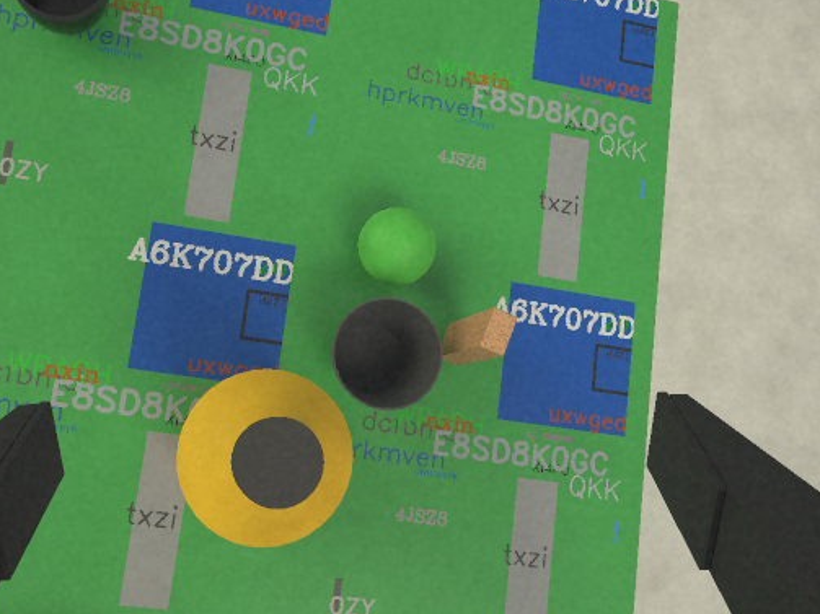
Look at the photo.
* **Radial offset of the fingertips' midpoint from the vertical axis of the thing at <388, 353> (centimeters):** 7.4
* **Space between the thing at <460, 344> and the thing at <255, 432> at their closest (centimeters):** 7.6
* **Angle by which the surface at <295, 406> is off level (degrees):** 56
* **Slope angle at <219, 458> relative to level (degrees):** 56
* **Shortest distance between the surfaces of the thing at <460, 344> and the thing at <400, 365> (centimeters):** 1.0
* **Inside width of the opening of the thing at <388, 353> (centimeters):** 5.2
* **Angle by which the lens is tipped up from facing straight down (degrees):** 16
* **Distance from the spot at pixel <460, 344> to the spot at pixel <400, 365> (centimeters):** 4.2
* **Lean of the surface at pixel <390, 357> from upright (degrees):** 90
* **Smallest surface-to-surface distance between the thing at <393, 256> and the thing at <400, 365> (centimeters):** 1.5
